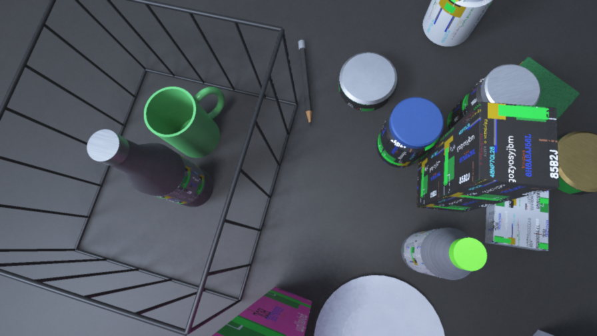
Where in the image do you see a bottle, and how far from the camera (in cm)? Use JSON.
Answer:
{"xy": [443, 253], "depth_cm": 35.9}

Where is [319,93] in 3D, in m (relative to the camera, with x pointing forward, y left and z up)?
(0.565, -0.033, 0.118)

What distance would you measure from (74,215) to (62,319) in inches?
6.00

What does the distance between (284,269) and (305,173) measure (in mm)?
144

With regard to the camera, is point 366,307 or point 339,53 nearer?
point 366,307

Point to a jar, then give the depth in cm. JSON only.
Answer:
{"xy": [410, 132], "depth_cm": 42.5}

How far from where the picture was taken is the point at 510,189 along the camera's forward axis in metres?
0.330

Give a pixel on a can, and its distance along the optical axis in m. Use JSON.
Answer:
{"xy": [367, 81], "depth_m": 0.526}

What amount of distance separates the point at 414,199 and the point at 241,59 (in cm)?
35.3

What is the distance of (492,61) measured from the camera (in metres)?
0.556

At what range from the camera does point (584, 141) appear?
48.5 centimetres

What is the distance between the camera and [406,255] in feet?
1.546

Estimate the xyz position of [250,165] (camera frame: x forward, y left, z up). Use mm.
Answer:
(547, 74, 4)

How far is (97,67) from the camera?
0.485 metres

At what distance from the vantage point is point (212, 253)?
0.321 metres

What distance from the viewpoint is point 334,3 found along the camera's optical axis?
598 mm

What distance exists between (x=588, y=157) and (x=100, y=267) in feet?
2.305

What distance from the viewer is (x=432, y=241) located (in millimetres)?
380

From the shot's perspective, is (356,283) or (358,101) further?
(358,101)

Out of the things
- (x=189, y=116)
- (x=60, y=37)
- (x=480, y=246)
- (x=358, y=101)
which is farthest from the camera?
(x=189, y=116)

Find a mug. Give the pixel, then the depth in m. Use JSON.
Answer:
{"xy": [177, 115], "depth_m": 0.535}
